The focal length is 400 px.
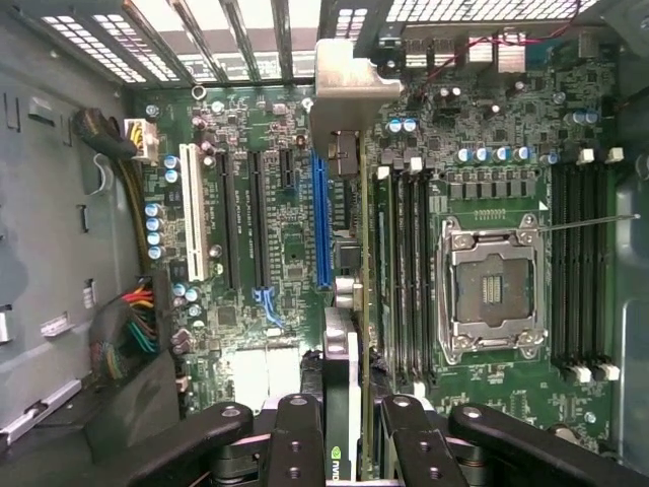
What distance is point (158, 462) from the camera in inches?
3.08

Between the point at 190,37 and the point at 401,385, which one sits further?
the point at 401,385

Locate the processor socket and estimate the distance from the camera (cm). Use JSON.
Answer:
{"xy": [489, 289], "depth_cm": 27.4}

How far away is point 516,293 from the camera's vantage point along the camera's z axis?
0.905ft

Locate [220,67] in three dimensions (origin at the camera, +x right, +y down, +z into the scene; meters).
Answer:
(-0.060, -0.105, 0.230)

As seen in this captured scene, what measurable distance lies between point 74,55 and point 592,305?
35.2cm

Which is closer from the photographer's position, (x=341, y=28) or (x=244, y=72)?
(x=341, y=28)

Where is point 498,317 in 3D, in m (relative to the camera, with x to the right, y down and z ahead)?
(0.121, 0.048, 0.276)

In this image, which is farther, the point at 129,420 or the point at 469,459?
the point at 129,420

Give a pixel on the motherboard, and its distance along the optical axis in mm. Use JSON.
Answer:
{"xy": [255, 336], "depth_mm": 271}

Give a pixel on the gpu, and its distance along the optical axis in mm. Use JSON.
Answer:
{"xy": [347, 336], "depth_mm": 135}

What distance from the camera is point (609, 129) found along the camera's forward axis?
0.27m

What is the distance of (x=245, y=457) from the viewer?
0.09 metres

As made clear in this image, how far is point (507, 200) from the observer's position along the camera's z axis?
10.72 inches

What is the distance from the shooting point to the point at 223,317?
0.881 ft

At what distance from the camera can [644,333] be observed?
0.857 feet

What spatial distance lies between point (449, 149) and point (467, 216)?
0.154ft

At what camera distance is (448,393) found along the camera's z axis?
0.28 m

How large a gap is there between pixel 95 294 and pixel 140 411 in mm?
66

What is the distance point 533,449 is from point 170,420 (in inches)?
8.34
